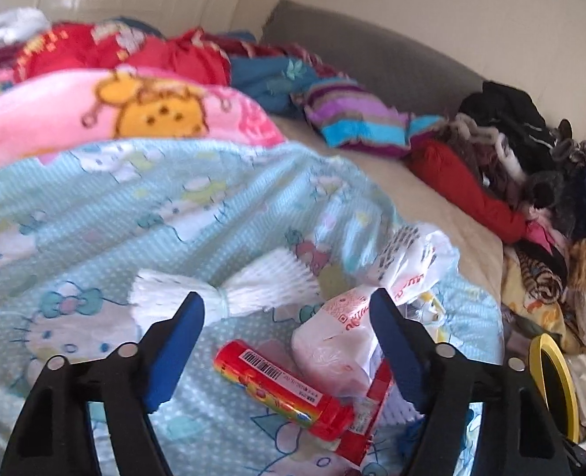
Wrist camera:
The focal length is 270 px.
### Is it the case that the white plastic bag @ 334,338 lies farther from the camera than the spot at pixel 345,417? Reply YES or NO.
YES

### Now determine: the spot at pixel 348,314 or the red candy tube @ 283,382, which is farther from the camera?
the spot at pixel 348,314

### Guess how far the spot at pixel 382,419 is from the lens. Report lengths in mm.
approx. 157 mm

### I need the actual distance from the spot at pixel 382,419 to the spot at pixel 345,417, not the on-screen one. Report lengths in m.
approx. 0.047 m

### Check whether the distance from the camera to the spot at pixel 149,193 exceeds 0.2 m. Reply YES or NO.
YES

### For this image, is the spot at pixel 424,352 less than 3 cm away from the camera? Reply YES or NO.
NO

